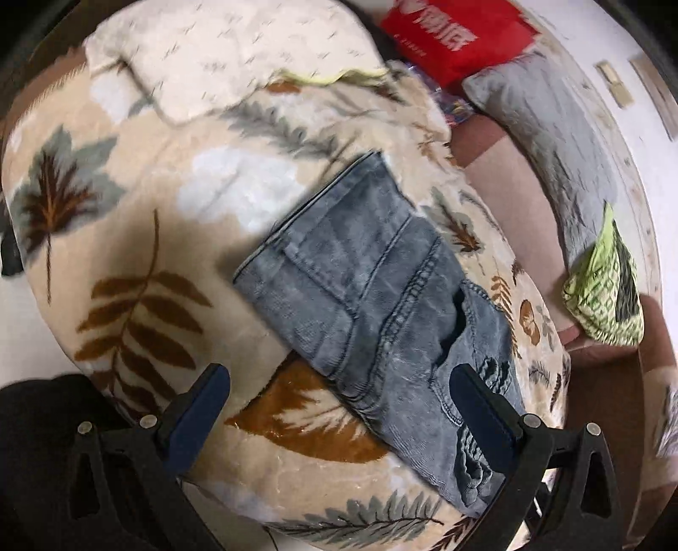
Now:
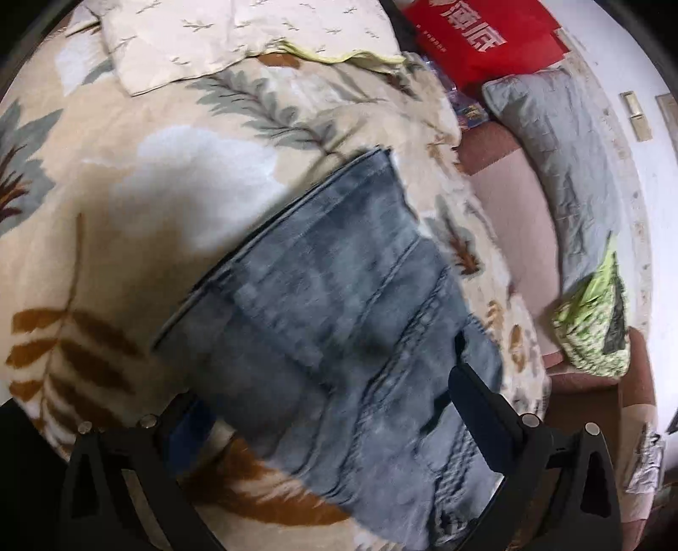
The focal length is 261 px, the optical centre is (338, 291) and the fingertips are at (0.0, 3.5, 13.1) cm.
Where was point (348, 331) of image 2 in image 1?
[364, 281]
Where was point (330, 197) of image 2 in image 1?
[339, 190]
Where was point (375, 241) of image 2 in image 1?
[377, 218]
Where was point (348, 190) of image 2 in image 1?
[352, 185]
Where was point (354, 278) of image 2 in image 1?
[364, 245]
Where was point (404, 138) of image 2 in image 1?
[391, 142]
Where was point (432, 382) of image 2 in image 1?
[436, 320]
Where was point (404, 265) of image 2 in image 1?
[402, 236]
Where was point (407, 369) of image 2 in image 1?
[413, 310]
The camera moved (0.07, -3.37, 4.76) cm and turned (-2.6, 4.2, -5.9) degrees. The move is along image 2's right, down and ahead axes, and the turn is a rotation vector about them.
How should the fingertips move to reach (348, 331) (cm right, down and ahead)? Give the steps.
Same point in image 1: (364, 281)
Lens distortion: small
Corrected for the turn = (364, 281) rotated by (2.6, -4.2, 5.9) degrees = (346, 271)
Parallax in y = 271 - 331 = -60 px
Pixels from centre = 271 - 291 = -20 px
Depth = (focal length * move down - pixels from centre * move ahead) / parallax = (261 * (-3.37) - (-20) * 4.76) / (-60) = (-879.57 - (-95.2)) / (-60) = -784.37 / (-60) = 13.1 cm
Right of the camera = (x - centre x) * depth / focal length = (348 - 338) * 13.1 / 261 = 0.5 cm
Down from the camera = (y - centre y) * depth / focal length = (331 - 291) * 13.1 / 261 = 2.0 cm
Offset = (right, down, depth) - fingertips = (0.5, 2.0, 13.1) - (0.0, 3.5, 13.1) = (0.5, -1.5, 0.0) cm
Between the fingers? maybe
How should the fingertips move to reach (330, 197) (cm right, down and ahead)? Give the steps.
Same point in image 1: (339, 190)
Lens distortion: too large to triangulate
Depth by eye ~ 13.7 cm
Right of the camera ~ -0.4 cm
Down from the camera ~ -5.1 cm
Offset = (right, down, depth) - fingertips = (-0.4, -5.1, 13.7) - (0.0, 3.5, 13.1) = (-0.4, -8.6, 0.6) cm
Between the fingers? no
